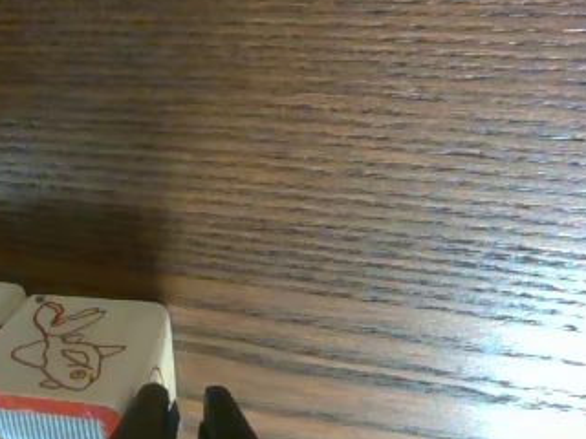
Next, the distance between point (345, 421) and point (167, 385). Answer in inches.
Approximately 1.4 inches.
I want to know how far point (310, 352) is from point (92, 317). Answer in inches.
Approximately 1.6 inches.
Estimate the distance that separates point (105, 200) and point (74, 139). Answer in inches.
Approximately 0.5 inches.
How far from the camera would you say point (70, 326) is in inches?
Approximately 4.0 inches.
